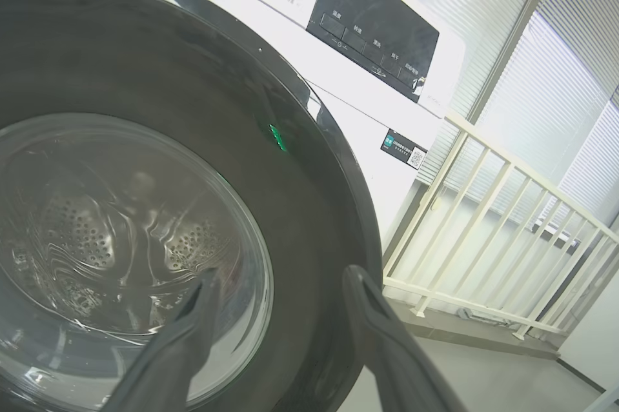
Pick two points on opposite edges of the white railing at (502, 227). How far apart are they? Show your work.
Real size ~ 82.3 cm
Opposite edges: (450, 307), (539, 173)
Size in the image = sqrt((539 - 450)**2 + (307 - 173)**2) = 161 px
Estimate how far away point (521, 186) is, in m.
1.443
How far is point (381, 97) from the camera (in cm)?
34.2
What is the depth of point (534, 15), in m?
1.202
